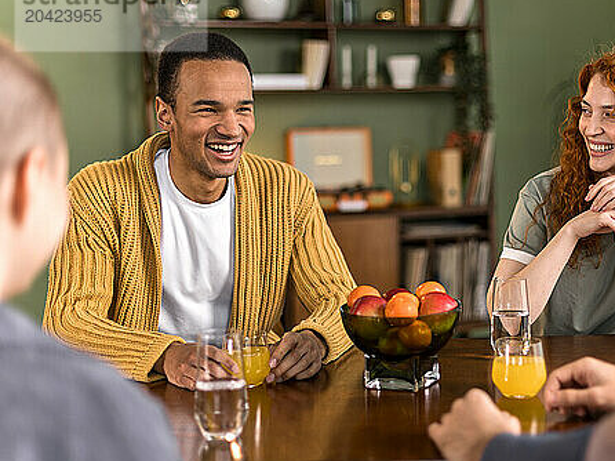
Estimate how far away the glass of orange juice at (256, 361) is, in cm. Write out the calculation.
Opposite edges: (255, 334), (257, 386)
True size ≈ 9.5 cm
Size in pixels = √((257 - 255)² + (386 - 334)²) = 52 px
Focal length ≈ 910 px
Distance = focal length · true size / size in pixels = 910 · 9.5 / 52 = 166.2 cm
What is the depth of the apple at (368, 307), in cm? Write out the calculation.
Opposite edges: (352, 305), (385, 307)
True size ≈ 5.8 cm
Size in pixels = √((385 - 352)² + (307 - 305)²) = 33 px
Distance = focal length · true size / size in pixels = 910 · 5.8 / 33 = 159.9 cm
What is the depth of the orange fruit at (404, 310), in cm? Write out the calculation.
Opposite edges: (384, 309), (419, 309)
True size ≈ 6.0 cm
Size in pixels = 419 - 384 = 35 px
Distance = focal length · true size / size in pixels = 910 · 6.0 / 35 = 156.0 cm
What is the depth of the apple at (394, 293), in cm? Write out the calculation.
Opposite edges: (384, 298), (408, 290)
True size ≈ 4.5 cm
Size in pixels = √((408 - 384)² + (298 - 290)²) = 25 px
Distance = focal length · true size / size in pixels = 910 · 4.5 / 25 = 163.8 cm
